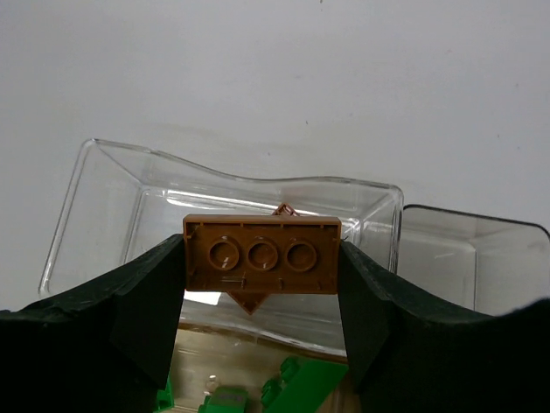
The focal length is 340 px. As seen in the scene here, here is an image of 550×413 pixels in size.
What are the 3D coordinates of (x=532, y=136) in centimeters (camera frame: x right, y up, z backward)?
(18.3, 5.0, -24.1)

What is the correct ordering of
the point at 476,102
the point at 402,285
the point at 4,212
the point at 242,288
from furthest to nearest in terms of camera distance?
the point at 476,102
the point at 4,212
the point at 242,288
the point at 402,285

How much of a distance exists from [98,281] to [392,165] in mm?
197

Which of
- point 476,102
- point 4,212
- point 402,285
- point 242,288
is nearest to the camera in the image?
point 402,285

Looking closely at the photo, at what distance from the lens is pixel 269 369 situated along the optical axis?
20.4 cm

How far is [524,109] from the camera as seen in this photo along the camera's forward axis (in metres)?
0.246

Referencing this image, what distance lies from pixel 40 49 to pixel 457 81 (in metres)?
0.311

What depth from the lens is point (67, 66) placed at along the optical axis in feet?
0.829

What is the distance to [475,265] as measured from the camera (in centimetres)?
22.1

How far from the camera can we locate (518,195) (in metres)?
0.232

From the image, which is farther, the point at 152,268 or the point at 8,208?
the point at 8,208

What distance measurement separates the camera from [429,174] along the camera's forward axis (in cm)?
23.4

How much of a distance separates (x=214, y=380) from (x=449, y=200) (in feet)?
0.622

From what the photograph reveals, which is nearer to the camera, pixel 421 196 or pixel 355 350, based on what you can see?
pixel 355 350

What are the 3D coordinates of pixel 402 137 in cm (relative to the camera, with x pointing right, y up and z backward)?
(9.0, 4.8, -24.1)

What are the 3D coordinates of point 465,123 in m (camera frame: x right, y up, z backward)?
(0.136, 0.059, -0.243)

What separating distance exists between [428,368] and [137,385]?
0.253 feet

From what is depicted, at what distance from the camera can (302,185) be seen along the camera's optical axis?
23.1 centimetres

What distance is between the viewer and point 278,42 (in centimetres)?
25.8

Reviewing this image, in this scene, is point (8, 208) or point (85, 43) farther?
point (85, 43)

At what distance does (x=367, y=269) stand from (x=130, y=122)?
203 mm

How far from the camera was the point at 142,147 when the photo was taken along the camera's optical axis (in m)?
0.237
